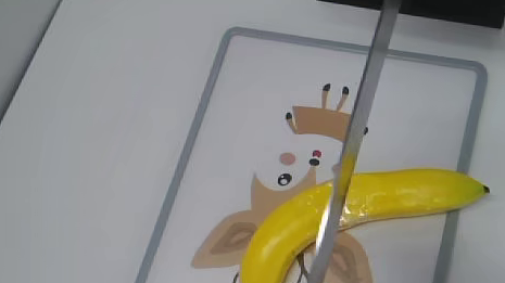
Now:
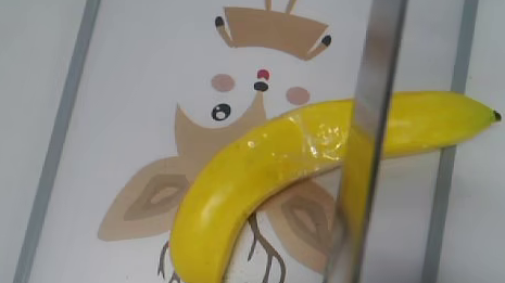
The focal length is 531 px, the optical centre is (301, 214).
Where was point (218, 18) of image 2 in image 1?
[288, 114]
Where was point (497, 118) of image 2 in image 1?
[486, 191]
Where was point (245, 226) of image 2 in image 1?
[295, 262]
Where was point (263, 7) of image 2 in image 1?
[320, 106]
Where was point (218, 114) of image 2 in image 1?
[282, 181]
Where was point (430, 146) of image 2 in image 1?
[433, 209]
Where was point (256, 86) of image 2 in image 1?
[311, 161]
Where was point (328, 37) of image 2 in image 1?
[366, 128]
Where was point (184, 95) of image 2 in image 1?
[258, 167]
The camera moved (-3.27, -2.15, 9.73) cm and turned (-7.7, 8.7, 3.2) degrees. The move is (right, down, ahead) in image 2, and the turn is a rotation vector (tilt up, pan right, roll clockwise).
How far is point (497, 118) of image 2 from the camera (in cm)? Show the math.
In image 1: (486, 191)
Lens distortion: small
Without the rotation = (486, 191) rotated by (7.7, -8.7, -3.2) degrees = (398, 113)
Parallax in x = 398 - 497 = -99 px
Pixels from centre = 398 - 301 = 97 px
Depth = (focal length * move right - pixels from centre * move ahead) / parallax = (531 * (-3.27) - 97 * 9.73) / (-99) = (-1736.37 - 943.81) / (-99) = -2680.18 / (-99) = 27.1 cm
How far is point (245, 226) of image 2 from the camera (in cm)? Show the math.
In image 1: (295, 262)
Lens distortion: small
Without the rotation = (295, 262) rotated by (7.7, -8.7, -3.2) degrees = (214, 193)
Parallax in y = 193 - 226 = -33 px
Pixels from centre = 193 - 214 = -21 px
Depth = (focal length * move down - pixels from centre * move ahead) / parallax = (531 * (-2.15) - (-21) * 9.73) / (-33) = (-1141.65 - (-204.33)) / (-33) = -937.32 / (-33) = 28.4 cm
